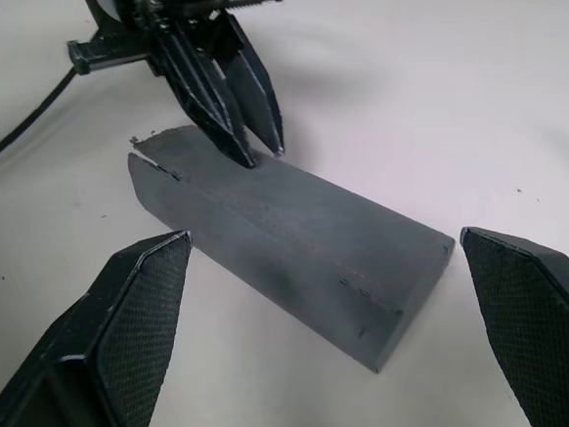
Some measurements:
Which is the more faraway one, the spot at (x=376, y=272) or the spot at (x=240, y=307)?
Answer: The spot at (x=240, y=307).
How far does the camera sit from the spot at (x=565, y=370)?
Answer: 6.2 cm.
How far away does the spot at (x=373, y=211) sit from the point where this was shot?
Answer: 16.3 cm.
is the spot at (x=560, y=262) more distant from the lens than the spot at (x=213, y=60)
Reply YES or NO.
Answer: NO.
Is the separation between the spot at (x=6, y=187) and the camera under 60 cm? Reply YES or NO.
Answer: YES.
